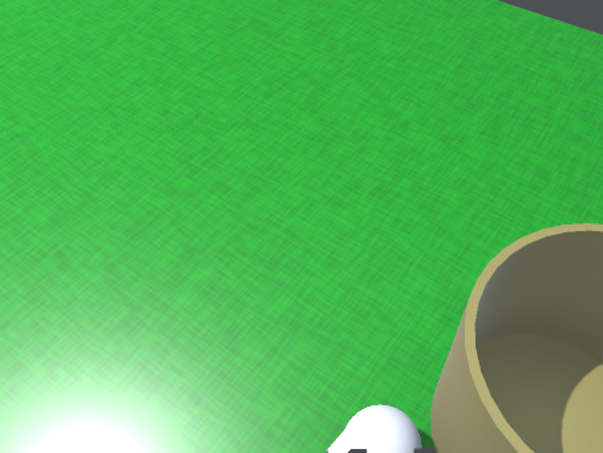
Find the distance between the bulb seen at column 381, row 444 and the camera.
0.179 m
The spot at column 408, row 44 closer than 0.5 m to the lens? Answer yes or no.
yes
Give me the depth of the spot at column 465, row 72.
0.344 m
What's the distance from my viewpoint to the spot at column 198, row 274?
0.265 m
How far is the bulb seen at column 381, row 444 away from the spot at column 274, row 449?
0.052 m
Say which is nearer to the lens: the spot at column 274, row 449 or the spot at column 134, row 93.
the spot at column 274, row 449
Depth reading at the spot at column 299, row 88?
0.347 m
